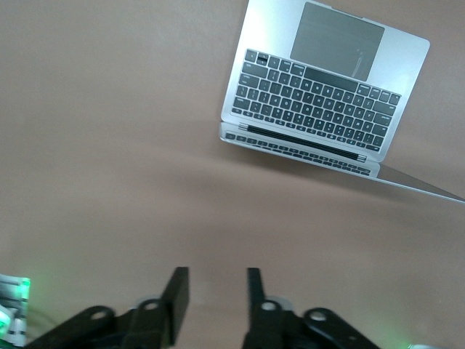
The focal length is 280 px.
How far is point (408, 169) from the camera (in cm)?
51.5
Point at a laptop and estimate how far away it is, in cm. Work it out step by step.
Pixel: (323, 78)
Opposite edges: (234, 62), (405, 106)
Span in pixels = √((405 − 234)² + (106 − 62)²) = 177 px
Actual span ≈ 30.1 cm
Depth = focal length × actual span ÷ span in pixels = 280 × 30.1 ÷ 177 = 47.6 cm
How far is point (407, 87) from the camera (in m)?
0.471
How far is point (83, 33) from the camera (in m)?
0.424
